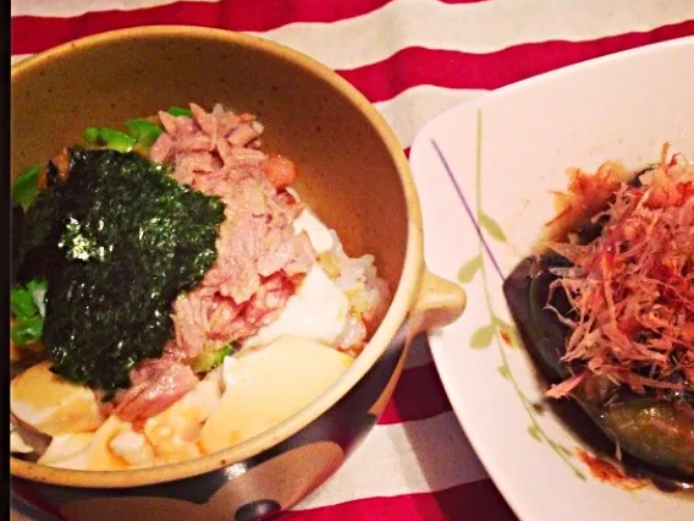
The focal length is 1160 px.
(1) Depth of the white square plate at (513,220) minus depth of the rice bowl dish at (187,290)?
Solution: The front-to-back separation from the rice bowl dish at (187,290) back to the white square plate at (513,220) is 2.1 inches.
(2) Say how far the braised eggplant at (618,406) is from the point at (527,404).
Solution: The vector from the braised eggplant at (618,406) to the point at (527,404) has a length of 1.0 inches.
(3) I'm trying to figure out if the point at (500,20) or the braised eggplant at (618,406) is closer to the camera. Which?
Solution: Comparing the point at (500,20) and the braised eggplant at (618,406), the smaller distance from the camera belongs to the braised eggplant at (618,406).
